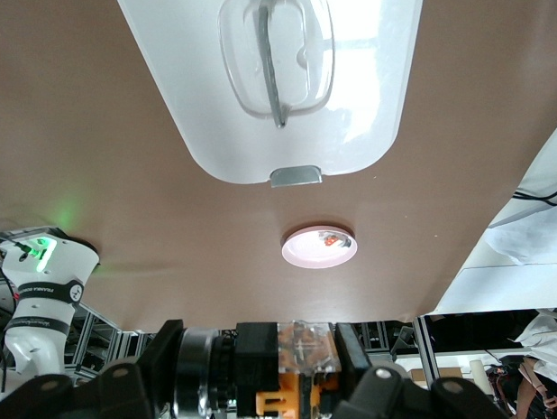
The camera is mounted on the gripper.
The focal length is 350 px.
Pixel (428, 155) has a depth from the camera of 24.4 in.
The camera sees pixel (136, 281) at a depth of 39.8 in.
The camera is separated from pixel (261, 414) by 4.9 in.
